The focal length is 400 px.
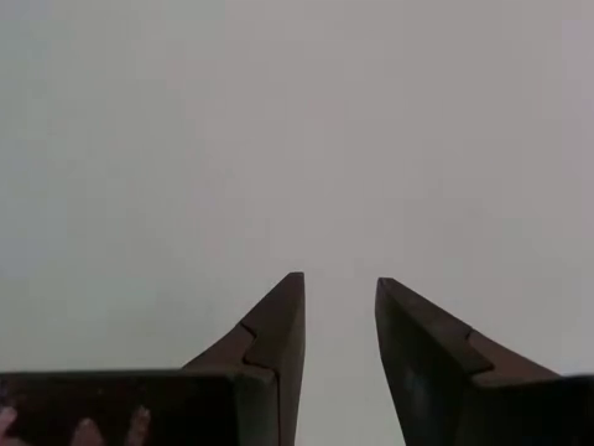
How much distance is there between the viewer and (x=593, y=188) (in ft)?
0.89

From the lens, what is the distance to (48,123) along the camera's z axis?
173mm

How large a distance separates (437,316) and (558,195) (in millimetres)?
234

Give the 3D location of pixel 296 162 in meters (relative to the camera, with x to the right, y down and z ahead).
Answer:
(0.000, -0.031, 0.206)

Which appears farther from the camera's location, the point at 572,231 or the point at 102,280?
the point at 572,231

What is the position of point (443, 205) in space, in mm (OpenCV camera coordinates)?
(85, -10, 231)

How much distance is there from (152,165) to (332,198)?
0.294 feet

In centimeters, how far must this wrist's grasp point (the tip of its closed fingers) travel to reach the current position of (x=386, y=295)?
1.7

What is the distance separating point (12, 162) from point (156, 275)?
0.246 ft

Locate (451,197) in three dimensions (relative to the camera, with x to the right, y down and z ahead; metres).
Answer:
(0.090, -0.015, 0.233)

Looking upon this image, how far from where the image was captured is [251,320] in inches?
2.97

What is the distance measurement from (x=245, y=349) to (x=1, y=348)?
0.15 meters

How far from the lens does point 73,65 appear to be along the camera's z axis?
0.583ft

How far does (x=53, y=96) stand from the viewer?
174mm

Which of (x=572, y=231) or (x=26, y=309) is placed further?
(x=572, y=231)

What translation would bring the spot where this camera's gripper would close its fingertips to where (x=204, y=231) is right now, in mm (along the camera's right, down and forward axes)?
(-55, -15, 80)

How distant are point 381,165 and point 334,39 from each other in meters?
0.07

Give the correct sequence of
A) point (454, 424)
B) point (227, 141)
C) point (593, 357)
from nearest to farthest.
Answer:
point (454, 424) < point (227, 141) < point (593, 357)

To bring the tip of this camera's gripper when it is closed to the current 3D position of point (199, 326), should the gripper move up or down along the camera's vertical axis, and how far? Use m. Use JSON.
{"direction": "down", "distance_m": 0.028}

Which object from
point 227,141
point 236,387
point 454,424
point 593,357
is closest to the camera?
point 236,387

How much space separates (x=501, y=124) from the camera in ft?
0.82

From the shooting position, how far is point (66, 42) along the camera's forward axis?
0.18m

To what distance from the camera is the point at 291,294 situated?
0.09 meters

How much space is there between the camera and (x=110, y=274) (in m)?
0.17

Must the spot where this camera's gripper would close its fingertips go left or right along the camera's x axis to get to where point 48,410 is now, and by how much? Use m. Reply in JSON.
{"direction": "left", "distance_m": 0.034}

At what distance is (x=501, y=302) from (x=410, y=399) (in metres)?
0.19

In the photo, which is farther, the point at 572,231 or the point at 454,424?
the point at 572,231
